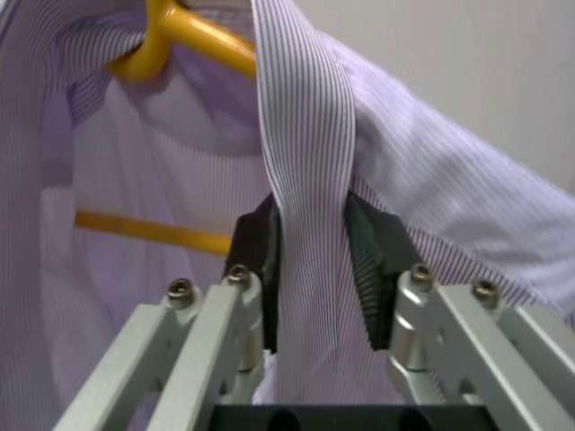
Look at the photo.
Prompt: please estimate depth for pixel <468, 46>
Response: 52.4 cm

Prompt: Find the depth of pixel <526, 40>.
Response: 49.5 cm

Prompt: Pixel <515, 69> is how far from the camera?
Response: 51.4 cm

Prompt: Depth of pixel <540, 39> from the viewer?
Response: 48.7 cm

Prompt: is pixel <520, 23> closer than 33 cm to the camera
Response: no

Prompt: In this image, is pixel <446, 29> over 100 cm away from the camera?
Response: no

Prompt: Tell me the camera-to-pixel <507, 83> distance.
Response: 52.2 cm

